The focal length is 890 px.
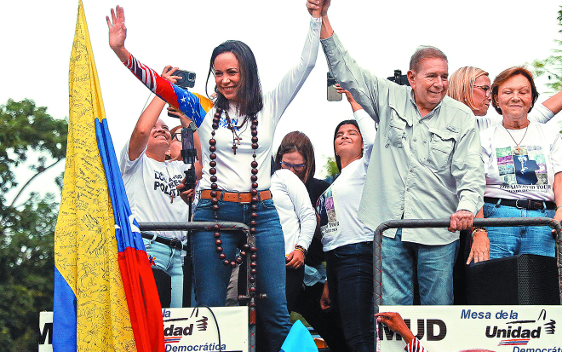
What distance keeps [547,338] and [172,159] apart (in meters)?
4.00

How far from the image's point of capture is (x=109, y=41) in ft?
17.4

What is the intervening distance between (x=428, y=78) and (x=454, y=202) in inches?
31.6

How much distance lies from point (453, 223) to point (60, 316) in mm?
2170

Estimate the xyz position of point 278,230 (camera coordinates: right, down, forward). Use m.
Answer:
(-0.01, 0.35, 5.66)

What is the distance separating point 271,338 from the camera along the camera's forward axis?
557cm

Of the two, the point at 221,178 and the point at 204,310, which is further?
the point at 221,178

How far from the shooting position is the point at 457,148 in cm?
555

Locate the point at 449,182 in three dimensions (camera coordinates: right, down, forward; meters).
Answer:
(1.07, 0.04, 5.59)

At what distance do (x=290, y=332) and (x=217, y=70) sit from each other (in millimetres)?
1816

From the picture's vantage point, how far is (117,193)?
4.28 metres

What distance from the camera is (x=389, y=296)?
5.28m

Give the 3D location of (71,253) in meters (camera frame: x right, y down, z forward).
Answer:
(-0.96, 0.36, 4.15)

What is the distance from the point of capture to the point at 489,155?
6135mm

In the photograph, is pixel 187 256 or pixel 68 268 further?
pixel 187 256

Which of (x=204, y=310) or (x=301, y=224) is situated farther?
(x=301, y=224)

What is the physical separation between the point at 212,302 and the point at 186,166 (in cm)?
196

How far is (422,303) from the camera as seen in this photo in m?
5.29

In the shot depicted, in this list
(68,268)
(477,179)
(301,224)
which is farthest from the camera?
(301,224)

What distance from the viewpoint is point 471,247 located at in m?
5.50

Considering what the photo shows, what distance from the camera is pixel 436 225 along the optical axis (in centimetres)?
502

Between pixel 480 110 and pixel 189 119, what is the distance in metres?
2.40

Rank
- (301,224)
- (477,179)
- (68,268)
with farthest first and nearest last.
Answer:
(301,224) > (477,179) > (68,268)
